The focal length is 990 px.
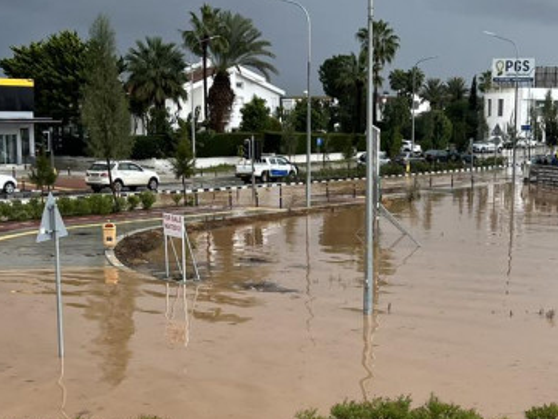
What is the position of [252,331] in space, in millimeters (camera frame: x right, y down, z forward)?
(-519, 2448, 19806)

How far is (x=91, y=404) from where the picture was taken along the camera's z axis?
48.6ft

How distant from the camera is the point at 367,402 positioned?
13.3 meters

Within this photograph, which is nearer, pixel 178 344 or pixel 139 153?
pixel 178 344

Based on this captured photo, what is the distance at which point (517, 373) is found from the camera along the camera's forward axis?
16.4m

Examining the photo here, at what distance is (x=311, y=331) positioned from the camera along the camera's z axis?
784 inches

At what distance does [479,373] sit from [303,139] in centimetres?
6390

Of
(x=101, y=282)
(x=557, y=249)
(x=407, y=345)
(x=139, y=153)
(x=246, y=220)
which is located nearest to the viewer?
(x=407, y=345)

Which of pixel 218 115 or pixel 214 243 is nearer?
pixel 214 243

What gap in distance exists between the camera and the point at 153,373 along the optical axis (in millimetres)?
16518

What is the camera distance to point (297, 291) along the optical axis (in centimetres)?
2487

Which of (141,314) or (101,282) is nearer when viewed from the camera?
(141,314)

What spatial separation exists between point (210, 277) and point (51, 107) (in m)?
53.3

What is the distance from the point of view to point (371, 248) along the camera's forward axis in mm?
20464

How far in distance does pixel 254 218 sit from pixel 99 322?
22.3m

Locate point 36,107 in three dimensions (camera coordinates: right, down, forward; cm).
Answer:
(-1802, -748, 7774)

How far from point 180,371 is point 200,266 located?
12.8 m

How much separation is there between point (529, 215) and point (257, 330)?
29.1 metres

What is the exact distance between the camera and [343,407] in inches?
509

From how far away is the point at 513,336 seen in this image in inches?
766

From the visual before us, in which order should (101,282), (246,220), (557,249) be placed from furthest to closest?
(246,220), (557,249), (101,282)

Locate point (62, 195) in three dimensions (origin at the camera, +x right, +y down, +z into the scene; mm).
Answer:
(-9990, -561, 47725)

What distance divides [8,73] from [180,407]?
68146 millimetres
